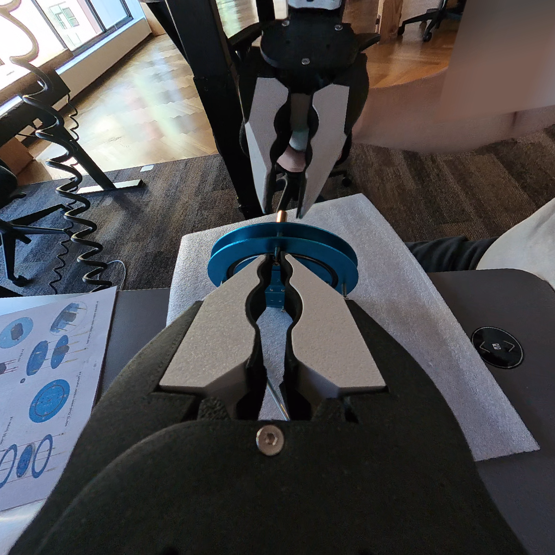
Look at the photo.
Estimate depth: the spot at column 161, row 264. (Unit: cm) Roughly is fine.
Roughly 131 cm from the viewpoint.
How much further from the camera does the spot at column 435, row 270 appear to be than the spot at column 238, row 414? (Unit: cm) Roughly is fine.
Close to 20 cm.
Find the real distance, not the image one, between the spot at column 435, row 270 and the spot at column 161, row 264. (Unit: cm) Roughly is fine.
Around 130 cm, point to point.
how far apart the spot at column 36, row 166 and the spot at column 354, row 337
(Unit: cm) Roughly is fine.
Around 357 cm, point to point.
